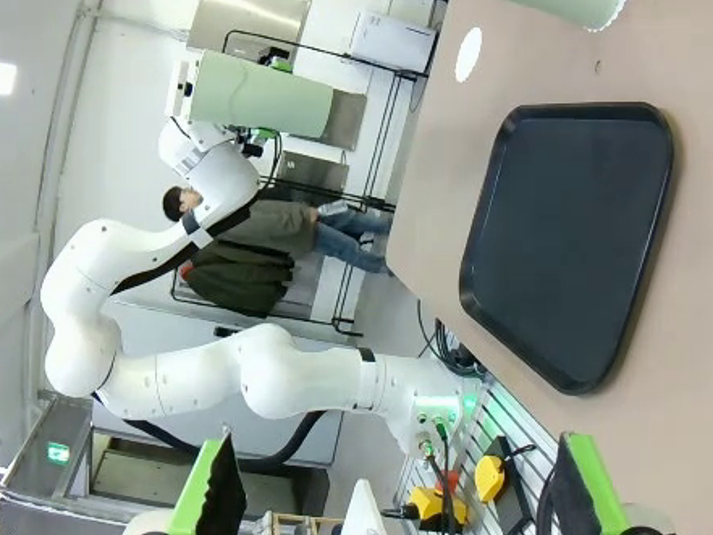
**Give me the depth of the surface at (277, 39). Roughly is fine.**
That's 4.2 metres.

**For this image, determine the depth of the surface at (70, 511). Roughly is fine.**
It's roughly 3.2 metres from the lens.

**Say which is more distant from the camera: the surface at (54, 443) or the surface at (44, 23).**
the surface at (54, 443)

